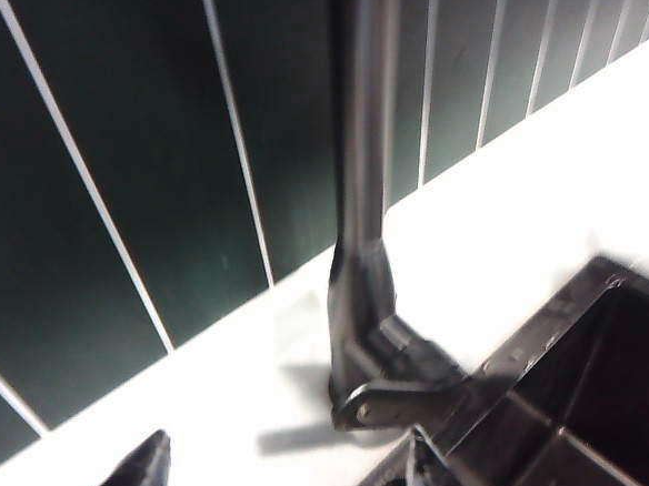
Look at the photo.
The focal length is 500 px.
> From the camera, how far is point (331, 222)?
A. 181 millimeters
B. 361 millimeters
B
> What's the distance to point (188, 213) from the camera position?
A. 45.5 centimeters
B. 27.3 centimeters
B
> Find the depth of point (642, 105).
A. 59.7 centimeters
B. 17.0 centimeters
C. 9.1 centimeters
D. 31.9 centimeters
A
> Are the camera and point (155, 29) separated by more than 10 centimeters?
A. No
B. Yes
B
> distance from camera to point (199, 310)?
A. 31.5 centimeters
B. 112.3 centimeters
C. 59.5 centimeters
A
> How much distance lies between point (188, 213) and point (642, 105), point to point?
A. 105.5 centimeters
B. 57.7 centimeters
B
